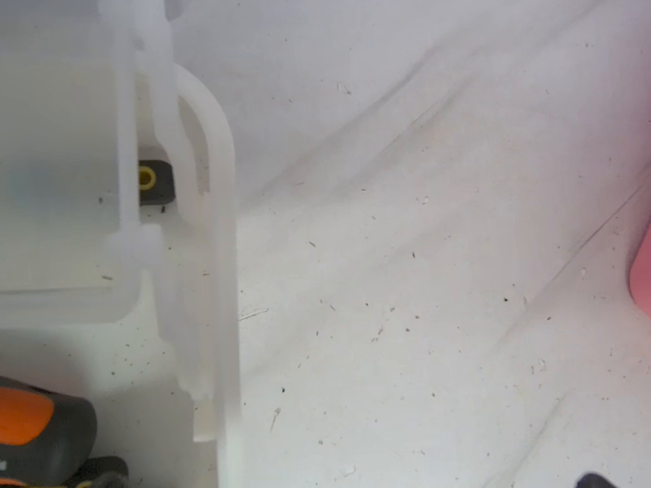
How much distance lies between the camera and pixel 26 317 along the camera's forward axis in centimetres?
17.4

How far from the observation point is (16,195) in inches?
6.91

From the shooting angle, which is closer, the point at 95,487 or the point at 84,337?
the point at 95,487

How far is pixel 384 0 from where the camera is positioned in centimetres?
21.8

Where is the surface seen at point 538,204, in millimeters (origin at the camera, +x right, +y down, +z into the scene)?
(116, -20, 233)

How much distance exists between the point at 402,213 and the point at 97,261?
132mm

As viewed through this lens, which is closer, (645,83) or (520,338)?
(520,338)

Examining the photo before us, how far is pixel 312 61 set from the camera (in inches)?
8.15

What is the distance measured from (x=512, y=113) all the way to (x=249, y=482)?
8.37 inches

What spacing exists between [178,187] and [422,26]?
0.14 m

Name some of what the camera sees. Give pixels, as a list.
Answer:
- white toolbox (227, 284)

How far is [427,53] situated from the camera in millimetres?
222

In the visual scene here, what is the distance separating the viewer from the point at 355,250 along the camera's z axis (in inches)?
8.12

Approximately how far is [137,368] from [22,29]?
0.13 metres

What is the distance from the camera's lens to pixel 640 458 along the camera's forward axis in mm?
240

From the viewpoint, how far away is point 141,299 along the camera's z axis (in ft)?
0.60

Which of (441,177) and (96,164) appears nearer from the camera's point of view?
(96,164)

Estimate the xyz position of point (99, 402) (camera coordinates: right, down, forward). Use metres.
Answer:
(-0.086, 0.058, 0.178)
